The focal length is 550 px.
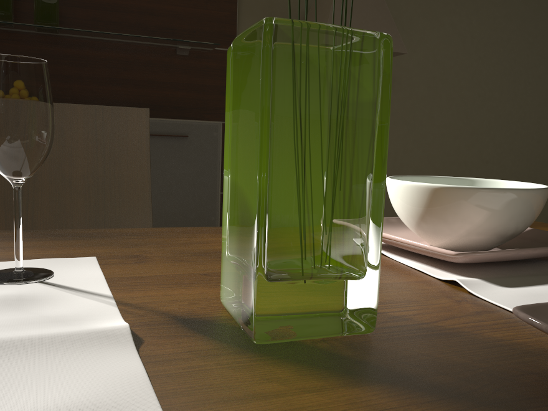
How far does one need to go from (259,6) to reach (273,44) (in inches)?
117

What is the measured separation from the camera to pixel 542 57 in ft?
12.8

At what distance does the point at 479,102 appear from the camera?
378cm

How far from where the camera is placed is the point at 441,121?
370cm

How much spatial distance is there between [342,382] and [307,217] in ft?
0.42

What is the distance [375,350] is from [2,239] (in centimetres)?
62

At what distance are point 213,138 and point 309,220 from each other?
2.43 m

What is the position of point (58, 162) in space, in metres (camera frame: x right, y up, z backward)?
(-0.49, 0.10, -1.28)

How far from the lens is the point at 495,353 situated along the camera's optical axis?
0.44m

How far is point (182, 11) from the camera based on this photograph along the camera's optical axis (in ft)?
9.90

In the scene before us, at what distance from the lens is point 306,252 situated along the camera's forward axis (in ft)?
1.43

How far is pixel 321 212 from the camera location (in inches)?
17.1

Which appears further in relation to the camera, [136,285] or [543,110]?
[543,110]

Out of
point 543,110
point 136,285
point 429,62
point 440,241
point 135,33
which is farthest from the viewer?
point 543,110

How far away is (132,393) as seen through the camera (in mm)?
340

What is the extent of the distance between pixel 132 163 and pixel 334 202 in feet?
3.23

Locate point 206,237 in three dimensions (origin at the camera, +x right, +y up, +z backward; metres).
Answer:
(-0.11, -0.05, -0.90)

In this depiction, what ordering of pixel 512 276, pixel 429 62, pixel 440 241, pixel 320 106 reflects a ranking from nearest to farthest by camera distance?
pixel 320 106, pixel 512 276, pixel 440 241, pixel 429 62

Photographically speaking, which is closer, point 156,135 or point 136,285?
point 136,285

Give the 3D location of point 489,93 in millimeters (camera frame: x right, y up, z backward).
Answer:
(1492, 775, -3801)

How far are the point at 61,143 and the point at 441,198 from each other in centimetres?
92

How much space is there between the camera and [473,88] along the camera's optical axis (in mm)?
3754

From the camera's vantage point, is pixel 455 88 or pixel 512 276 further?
pixel 455 88
